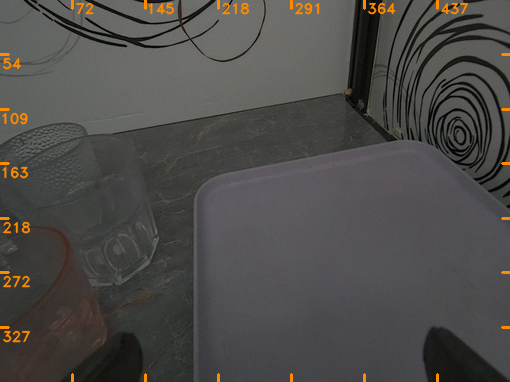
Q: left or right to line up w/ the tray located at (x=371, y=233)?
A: right
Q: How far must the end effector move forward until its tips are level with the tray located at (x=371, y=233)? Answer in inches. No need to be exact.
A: 6
